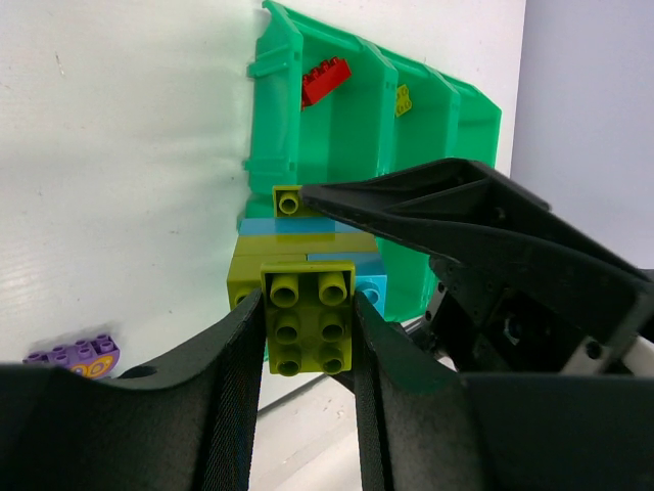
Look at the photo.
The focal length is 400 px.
Farther one, the red lego at (x=325, y=80) or the yellow-green lego at (x=405, y=98)? Use a full sentence.
Between the yellow-green lego at (x=405, y=98) and the red lego at (x=325, y=80), the one that lies farther from the camera is the yellow-green lego.
Quick one: depth of point (x=642, y=205)? In cm, please. Use a full sentence.
From the lens, point (x=642, y=205) is about 67.5 cm away.
How far from the camera would you say point (x=348, y=121) is? In cm, please. Use a full sentence.
The camera sees point (x=348, y=121) at a depth of 43.4 cm.
What's the camera's distance to point (x=43, y=49)? In cm, please. Use a full sentence.
Seen from the camera, point (x=43, y=49) lies at a depth of 28.0 cm.
Tell me whether point (x=602, y=329) is closer to the camera than point (x=425, y=109). Answer yes or no.
yes
Give me the range from the camera to point (x=276, y=347). In cm, please. Use a full sentence.
In camera coordinates, point (x=276, y=347) has a depth of 14.5 cm.
How far back from the lens is point (x=581, y=67)? In cm, please. Use a full sentence.
The z-distance from the camera to point (x=581, y=67) is 68.2 cm.
